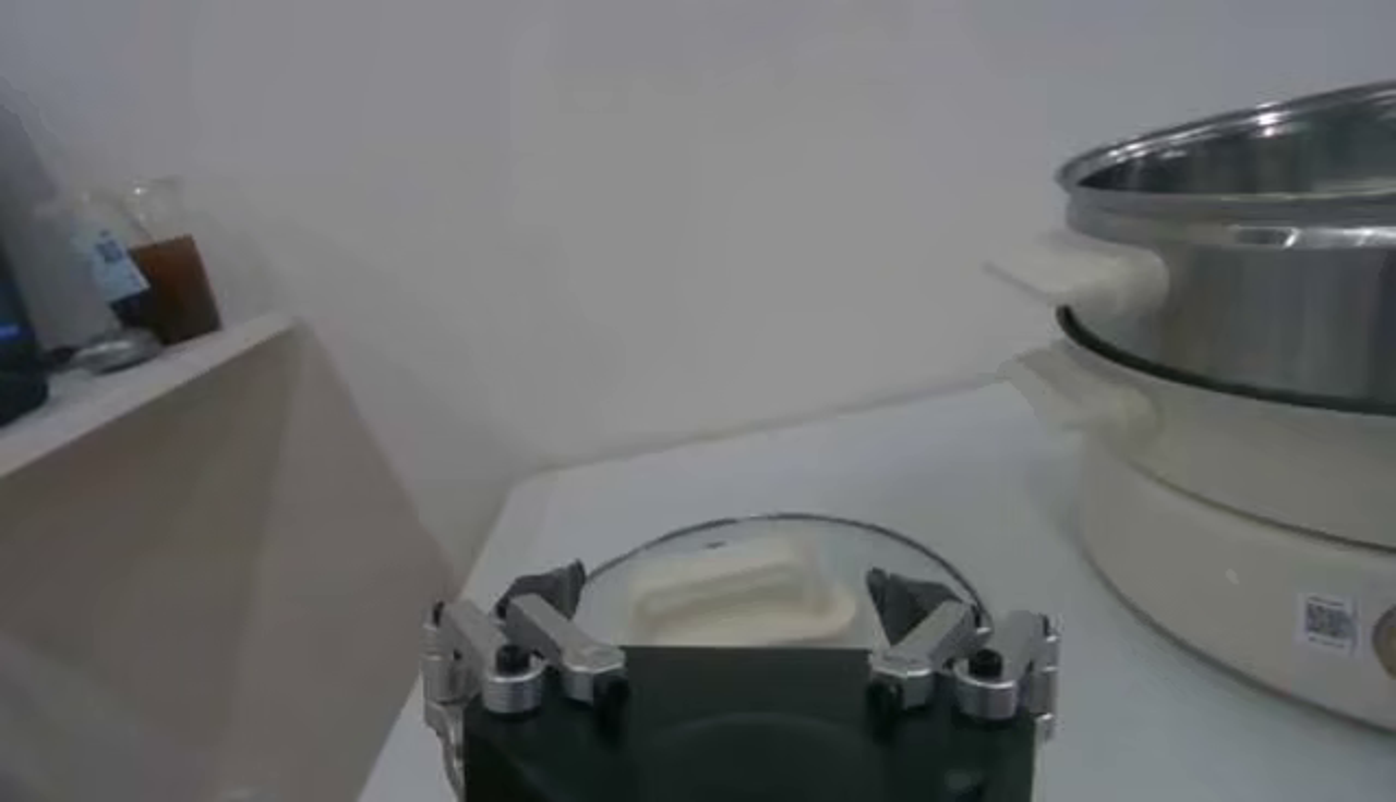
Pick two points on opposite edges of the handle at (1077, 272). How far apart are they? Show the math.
True span ≈ 7.1 cm
Edges: (1002, 255), (1166, 294)
Span in the image = √((1166 − 1002)² + (294 − 255)²) = 169 px
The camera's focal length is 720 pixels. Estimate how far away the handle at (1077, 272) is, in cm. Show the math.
Distance = focal length × true span / span in the image = 720 × 7.1 / 169 = 30.2 cm
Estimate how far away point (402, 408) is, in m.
0.674
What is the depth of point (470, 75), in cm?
57.5
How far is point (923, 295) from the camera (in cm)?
62.4
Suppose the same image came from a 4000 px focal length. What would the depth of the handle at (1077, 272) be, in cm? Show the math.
Distance = focal length × true span / span in the image = 4000 × 7.1 / 169 = 168.0 cm
